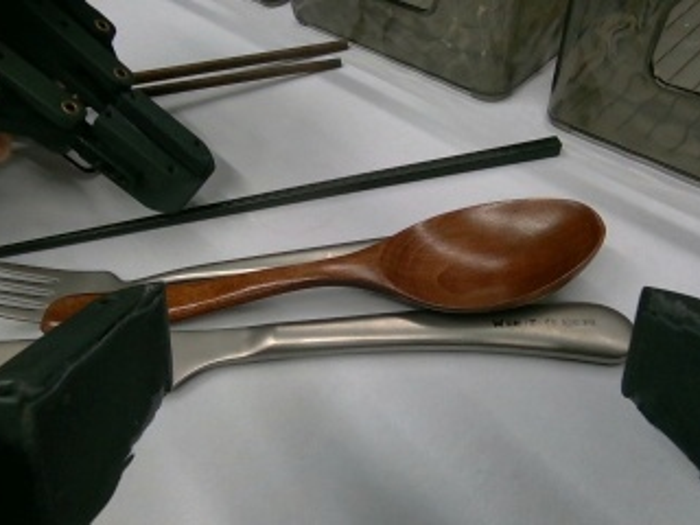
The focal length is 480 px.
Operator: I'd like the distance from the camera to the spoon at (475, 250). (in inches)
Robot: 5.6 in, roughly.
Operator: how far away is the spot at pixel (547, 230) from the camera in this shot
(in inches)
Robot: Around 5.4 in.
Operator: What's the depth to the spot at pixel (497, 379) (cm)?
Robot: It's 13.4 cm away.
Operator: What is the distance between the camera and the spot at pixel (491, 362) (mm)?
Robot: Looks like 138 mm.
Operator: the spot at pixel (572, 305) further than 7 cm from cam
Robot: Yep.
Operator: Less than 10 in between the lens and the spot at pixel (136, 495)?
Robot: Yep.
